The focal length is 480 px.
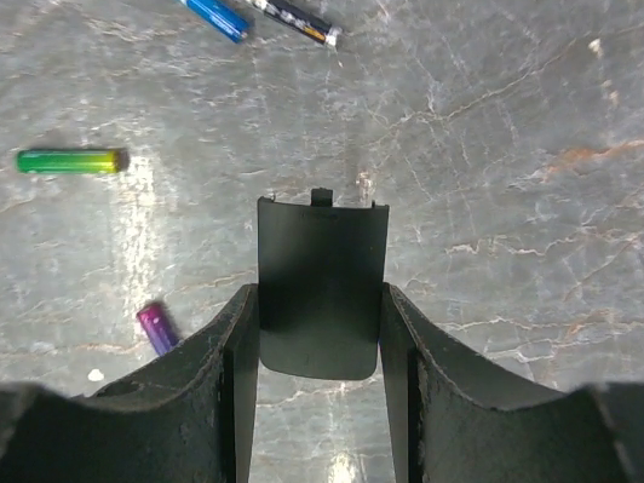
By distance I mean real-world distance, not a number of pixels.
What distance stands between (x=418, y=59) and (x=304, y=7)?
0.055 m

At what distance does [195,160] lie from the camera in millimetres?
217

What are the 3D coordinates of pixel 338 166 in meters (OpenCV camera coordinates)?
(0.008, -0.035, 0.220)

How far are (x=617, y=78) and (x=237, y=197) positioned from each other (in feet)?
0.606

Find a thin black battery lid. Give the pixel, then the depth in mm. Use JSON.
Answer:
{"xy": [320, 248], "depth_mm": 135}

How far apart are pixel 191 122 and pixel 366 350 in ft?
0.434

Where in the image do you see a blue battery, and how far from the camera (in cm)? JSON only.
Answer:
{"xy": [200, 0], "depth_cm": 19.2}

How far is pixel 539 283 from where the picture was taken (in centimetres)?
23.7

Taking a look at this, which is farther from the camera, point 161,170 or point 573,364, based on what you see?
point 573,364

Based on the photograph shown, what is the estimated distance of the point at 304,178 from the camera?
22.1cm

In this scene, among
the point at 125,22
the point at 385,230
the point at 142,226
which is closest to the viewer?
the point at 385,230

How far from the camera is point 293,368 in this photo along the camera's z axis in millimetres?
147

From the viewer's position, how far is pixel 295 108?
8.39 inches

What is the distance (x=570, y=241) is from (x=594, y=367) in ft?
0.240

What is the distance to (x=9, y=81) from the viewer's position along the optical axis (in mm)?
207

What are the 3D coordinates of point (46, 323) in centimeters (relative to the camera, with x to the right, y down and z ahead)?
(-13.7, 4.1, 23.5)

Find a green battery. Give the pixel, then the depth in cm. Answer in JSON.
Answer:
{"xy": [69, 162], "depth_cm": 20.8}

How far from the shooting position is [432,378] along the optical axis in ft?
0.255

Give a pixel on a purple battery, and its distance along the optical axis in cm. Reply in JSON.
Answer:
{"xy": [157, 328], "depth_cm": 22.8}

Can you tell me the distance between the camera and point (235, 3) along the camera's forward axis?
0.202 meters

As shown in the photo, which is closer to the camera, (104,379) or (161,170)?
(161,170)
